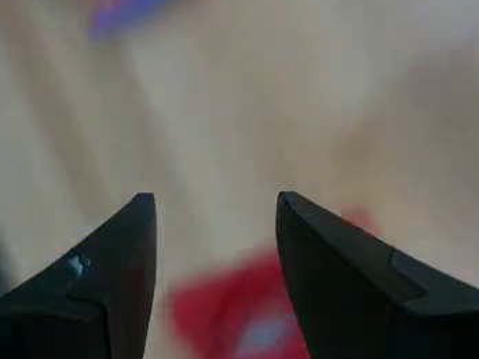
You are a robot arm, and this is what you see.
With respect to the gripper tips, the lateral displacement of the red candy @ (244,307) is 16 mm right.
Along the gripper's pointing direction, the red candy @ (244,307) lies ahead of the fingertips by 68 mm.
Seen from the wrist camera, the red candy @ (244,307) sits off the gripper axis vertically, at 87 mm down.
